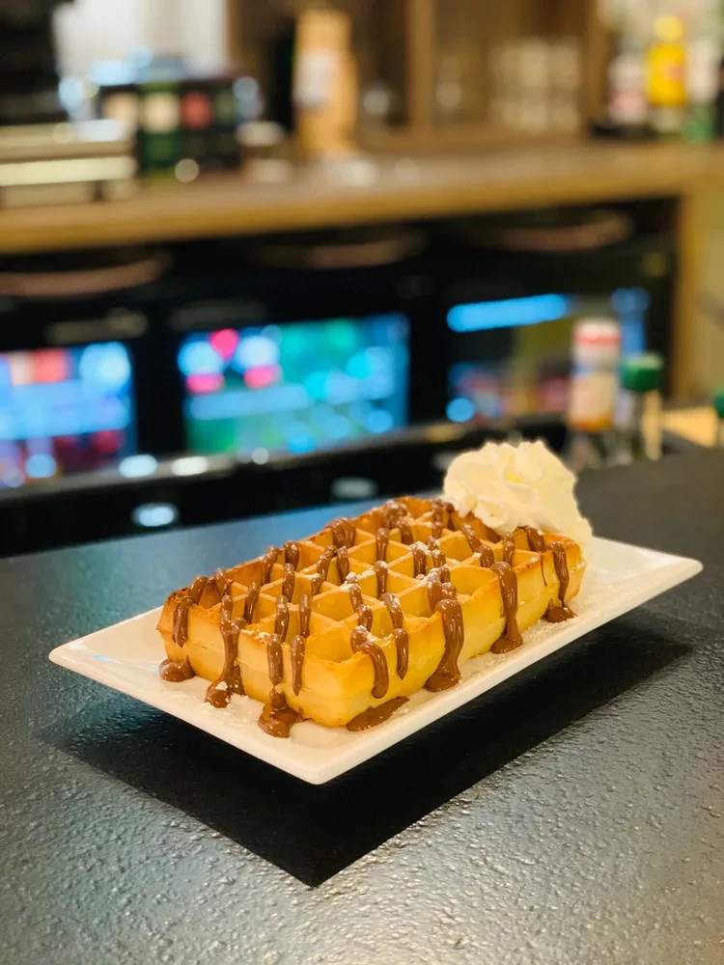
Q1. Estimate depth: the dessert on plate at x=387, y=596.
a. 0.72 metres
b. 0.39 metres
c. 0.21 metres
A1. a.

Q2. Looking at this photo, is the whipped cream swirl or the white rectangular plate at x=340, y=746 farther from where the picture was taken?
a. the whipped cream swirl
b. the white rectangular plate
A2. a.

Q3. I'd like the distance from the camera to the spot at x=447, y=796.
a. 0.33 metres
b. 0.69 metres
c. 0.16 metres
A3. b.

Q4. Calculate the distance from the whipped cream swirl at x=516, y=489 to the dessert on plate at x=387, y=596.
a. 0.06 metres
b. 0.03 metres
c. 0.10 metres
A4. c.

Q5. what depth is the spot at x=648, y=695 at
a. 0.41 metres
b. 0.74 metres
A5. b.

